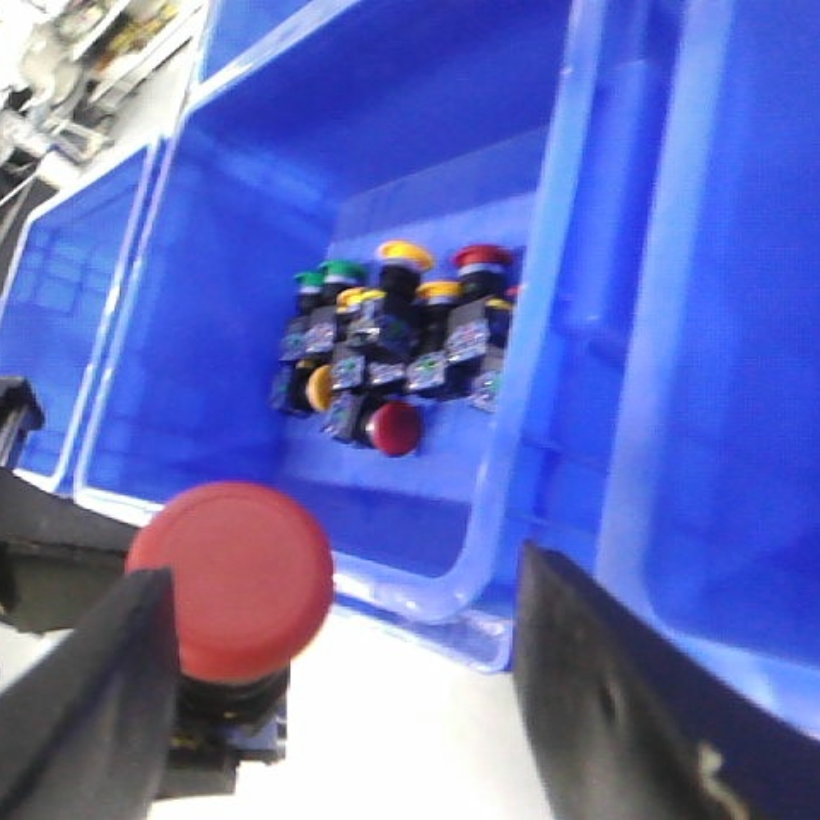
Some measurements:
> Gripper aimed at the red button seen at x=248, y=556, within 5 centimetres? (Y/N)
Y.
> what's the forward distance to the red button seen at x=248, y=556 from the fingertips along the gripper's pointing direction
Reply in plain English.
In the gripper's forward direction, the gap from the tips to the red button seen at x=248, y=556 measures 4.0 centimetres.
